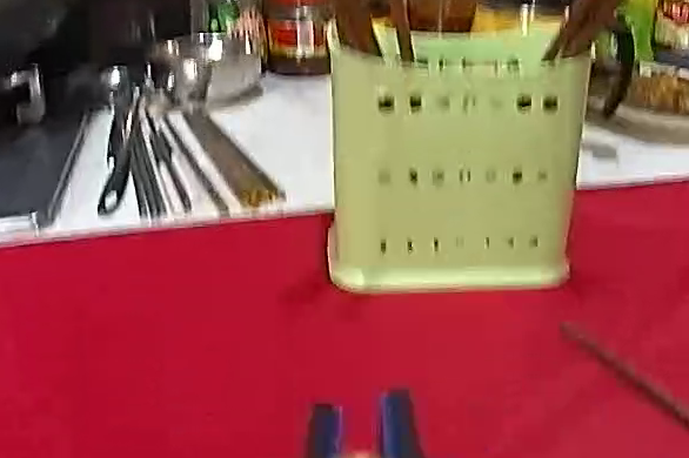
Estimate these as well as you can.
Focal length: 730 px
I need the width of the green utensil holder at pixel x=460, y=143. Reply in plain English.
The true width of the green utensil holder at pixel x=460, y=143 is 13.0cm.
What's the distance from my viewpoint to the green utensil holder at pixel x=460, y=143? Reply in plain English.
The green utensil holder at pixel x=460, y=143 sits 36.7cm from the camera.
